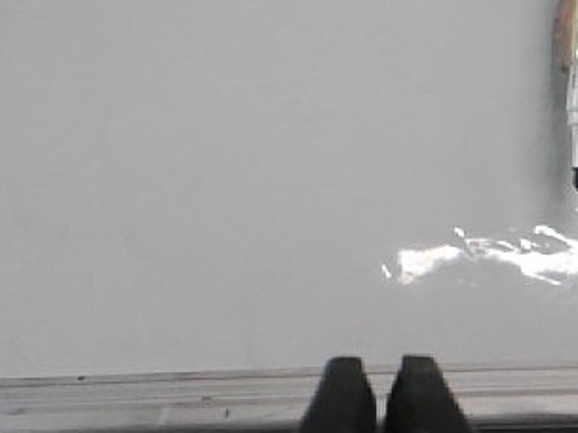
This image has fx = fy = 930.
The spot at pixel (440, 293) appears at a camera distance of 12.5 inches.
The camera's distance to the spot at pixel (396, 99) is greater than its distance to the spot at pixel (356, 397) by 8.8 inches.
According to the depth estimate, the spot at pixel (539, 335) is 12.4 inches from the camera.
